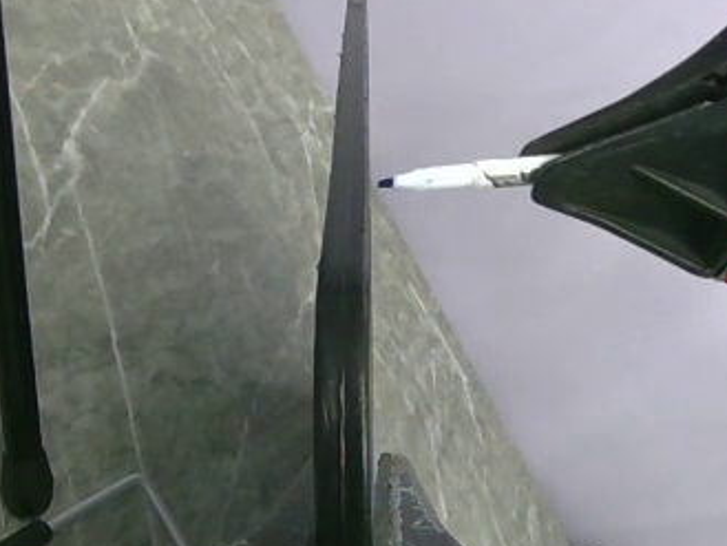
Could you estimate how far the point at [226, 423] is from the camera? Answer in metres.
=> 0.459 m.
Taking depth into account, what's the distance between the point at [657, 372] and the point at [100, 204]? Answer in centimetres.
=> 49.9 cm.
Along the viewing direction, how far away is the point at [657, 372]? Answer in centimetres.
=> 74.5 cm.
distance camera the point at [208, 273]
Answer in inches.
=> 20.3 in.
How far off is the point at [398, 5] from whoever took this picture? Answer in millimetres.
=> 811 mm.
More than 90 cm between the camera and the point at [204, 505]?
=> Nope.
